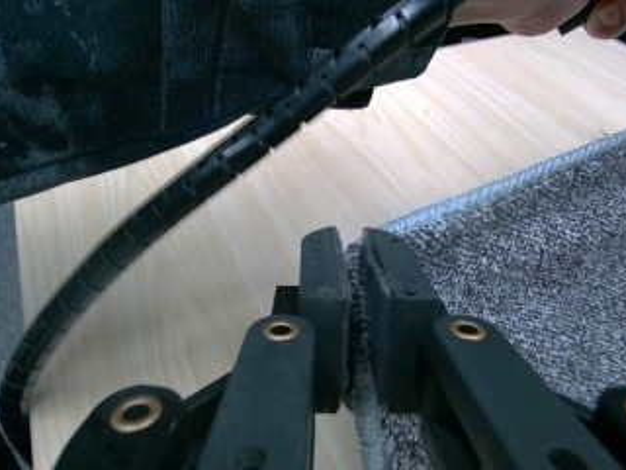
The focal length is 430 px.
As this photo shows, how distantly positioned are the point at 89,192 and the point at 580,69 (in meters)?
0.456

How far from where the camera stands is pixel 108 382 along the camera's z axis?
19.0cm

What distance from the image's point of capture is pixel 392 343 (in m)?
0.077

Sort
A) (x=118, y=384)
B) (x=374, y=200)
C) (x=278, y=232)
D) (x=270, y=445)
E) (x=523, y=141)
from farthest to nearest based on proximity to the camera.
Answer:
(x=523, y=141)
(x=374, y=200)
(x=278, y=232)
(x=118, y=384)
(x=270, y=445)

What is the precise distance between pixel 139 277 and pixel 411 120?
0.777 feet

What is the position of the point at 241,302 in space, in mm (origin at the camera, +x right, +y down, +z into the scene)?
(-37, 35, 222)

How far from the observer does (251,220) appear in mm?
261

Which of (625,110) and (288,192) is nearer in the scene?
(288,192)

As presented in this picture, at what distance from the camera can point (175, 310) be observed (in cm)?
21.6

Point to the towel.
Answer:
[603, 255]

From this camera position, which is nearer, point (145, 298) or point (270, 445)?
point (270, 445)

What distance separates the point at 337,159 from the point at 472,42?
25.7cm

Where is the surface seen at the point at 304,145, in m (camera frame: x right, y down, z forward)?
(-0.006, -0.066, 0.314)

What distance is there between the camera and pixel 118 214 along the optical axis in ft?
0.847

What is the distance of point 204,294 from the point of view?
22.4 centimetres

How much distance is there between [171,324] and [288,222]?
0.301ft

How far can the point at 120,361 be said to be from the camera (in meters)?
0.197

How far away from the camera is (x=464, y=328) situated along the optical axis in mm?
72
